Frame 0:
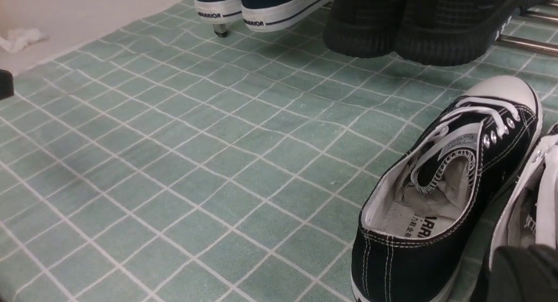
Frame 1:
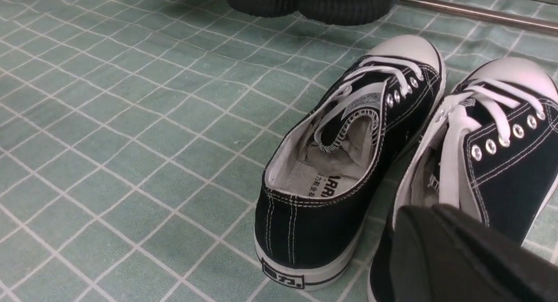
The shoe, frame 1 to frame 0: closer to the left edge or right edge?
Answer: right edge
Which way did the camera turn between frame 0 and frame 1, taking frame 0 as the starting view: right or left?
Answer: right
